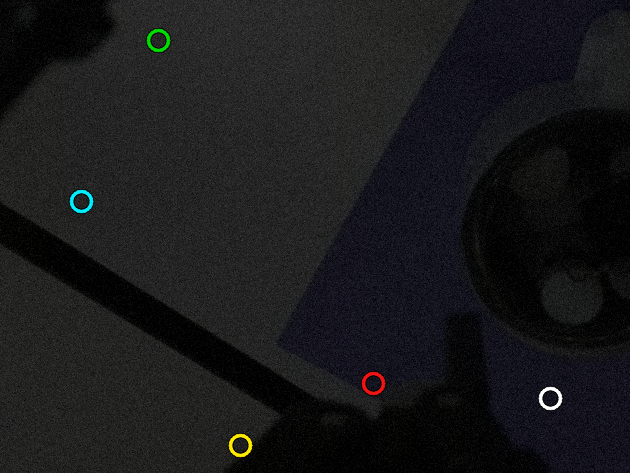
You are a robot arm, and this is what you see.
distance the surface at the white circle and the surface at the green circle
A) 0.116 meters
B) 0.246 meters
B

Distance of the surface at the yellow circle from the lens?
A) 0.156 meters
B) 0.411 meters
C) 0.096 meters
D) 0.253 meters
B

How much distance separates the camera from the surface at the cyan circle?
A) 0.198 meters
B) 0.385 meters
B

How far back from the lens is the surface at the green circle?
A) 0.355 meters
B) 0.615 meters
A

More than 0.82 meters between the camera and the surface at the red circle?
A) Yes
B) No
B

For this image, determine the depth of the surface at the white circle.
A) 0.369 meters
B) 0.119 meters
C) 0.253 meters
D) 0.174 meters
A

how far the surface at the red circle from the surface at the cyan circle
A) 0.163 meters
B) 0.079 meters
A

